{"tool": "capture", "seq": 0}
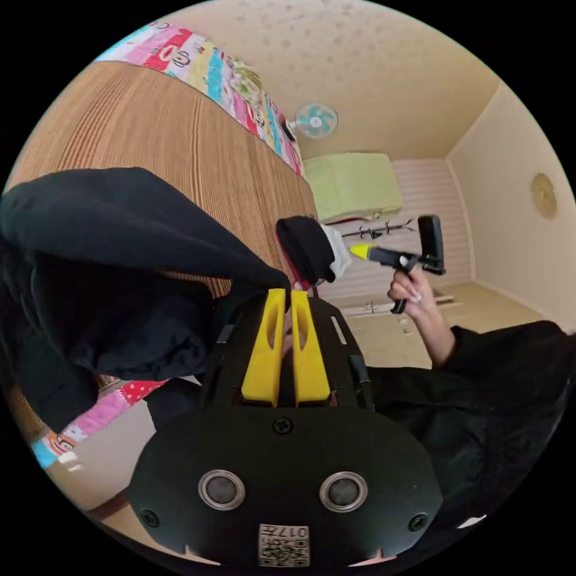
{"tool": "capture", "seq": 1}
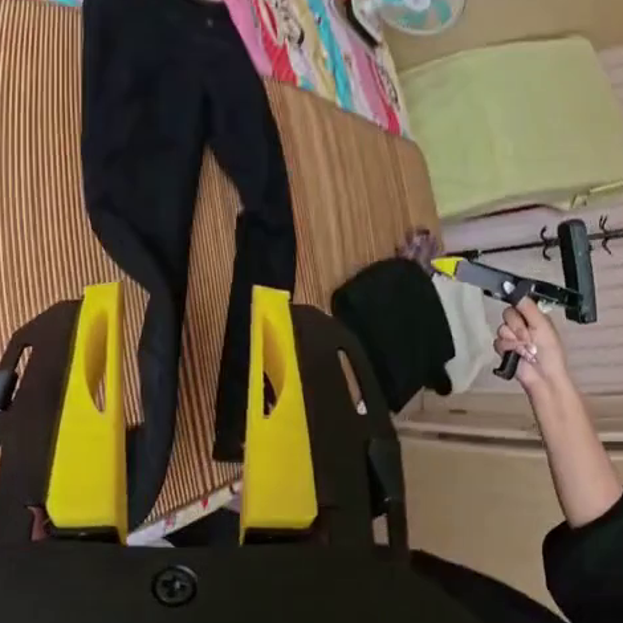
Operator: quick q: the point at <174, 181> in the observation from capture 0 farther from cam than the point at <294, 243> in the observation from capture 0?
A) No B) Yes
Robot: A)
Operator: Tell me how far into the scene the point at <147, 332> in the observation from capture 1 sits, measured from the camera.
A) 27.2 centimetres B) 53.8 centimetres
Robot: B)
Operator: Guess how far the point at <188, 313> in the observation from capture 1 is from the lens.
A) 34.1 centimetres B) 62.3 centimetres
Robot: B)
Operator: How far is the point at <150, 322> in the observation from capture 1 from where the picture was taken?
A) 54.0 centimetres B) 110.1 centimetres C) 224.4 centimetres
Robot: A)
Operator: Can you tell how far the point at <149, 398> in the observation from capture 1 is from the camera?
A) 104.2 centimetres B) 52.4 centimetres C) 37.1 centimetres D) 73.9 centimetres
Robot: B)
